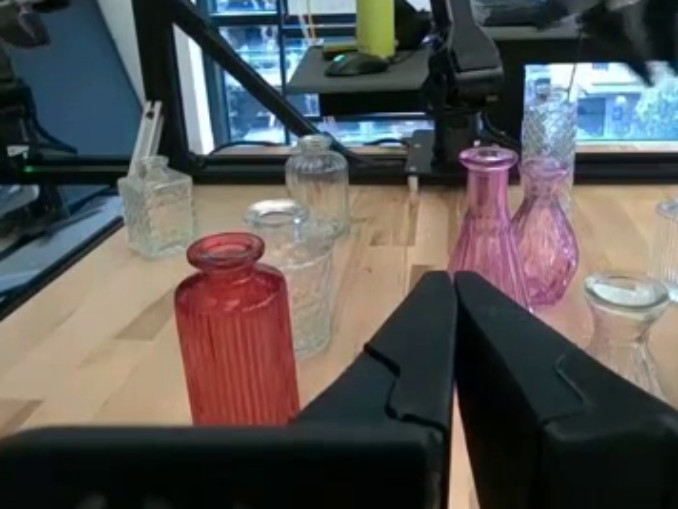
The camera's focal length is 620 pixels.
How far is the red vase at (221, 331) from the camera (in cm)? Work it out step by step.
Real size: about 4.8 cm
Opposite edges: (180, 337), (288, 324)
Size in the image = sqrt((288 - 180)^2 + (337 - 324)^2) = 109 px
Depth = focal length * real size / size in the image = 620 * 4.8 / 109 = 27.3 cm
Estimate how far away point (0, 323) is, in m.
0.48
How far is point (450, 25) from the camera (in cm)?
68.9
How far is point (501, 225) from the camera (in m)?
0.38
